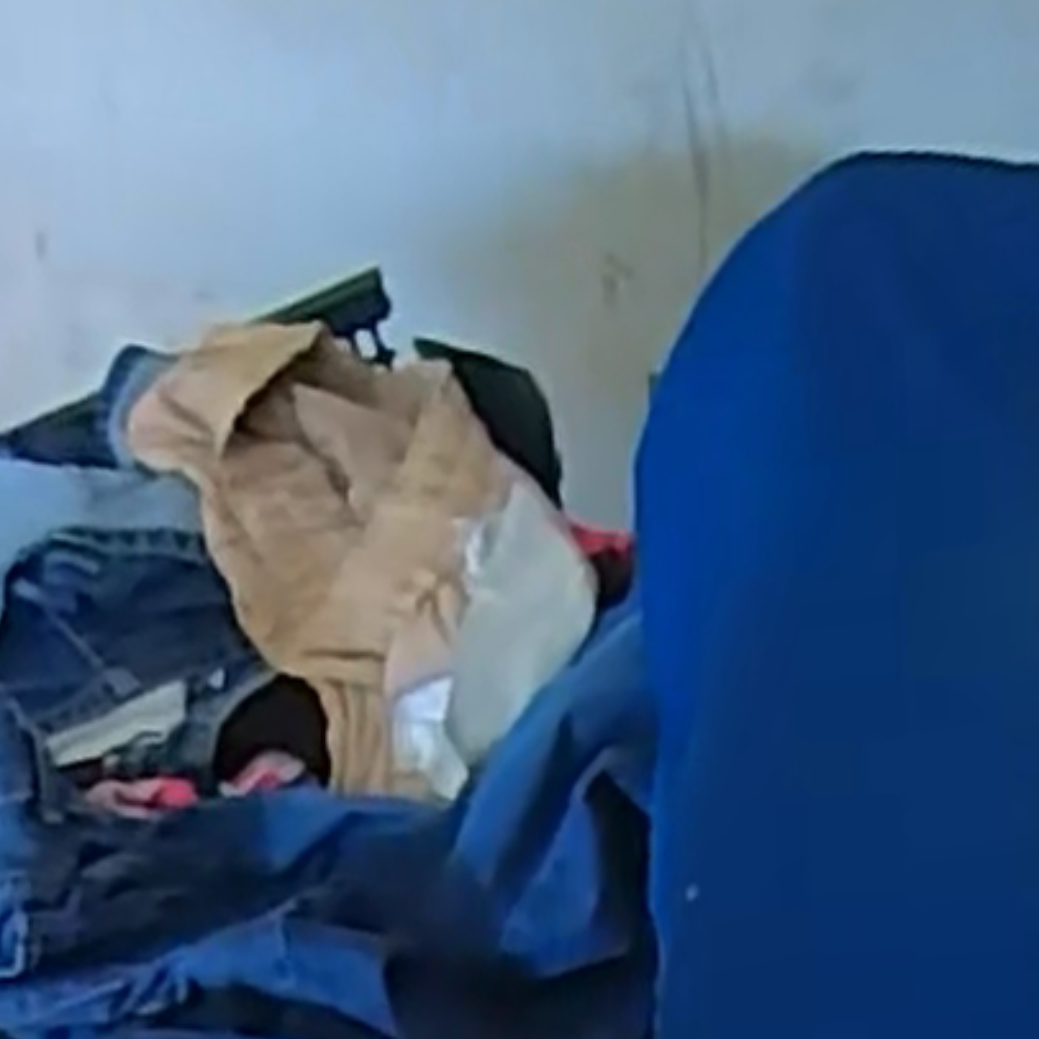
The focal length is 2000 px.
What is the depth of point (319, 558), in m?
1.066
